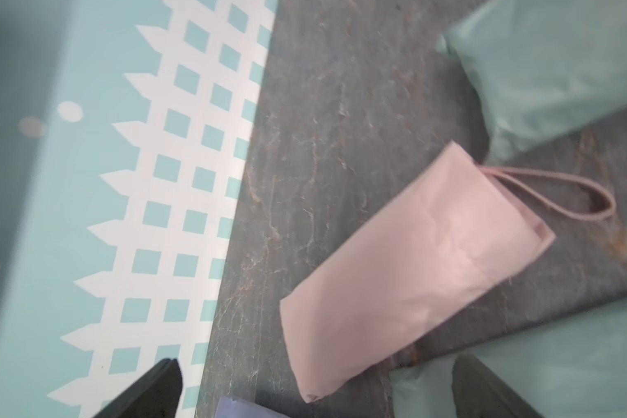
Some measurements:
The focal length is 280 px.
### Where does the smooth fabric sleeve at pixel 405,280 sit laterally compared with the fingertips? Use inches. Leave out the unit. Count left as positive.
-1.9

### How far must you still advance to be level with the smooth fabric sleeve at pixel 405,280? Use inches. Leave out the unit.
2.0

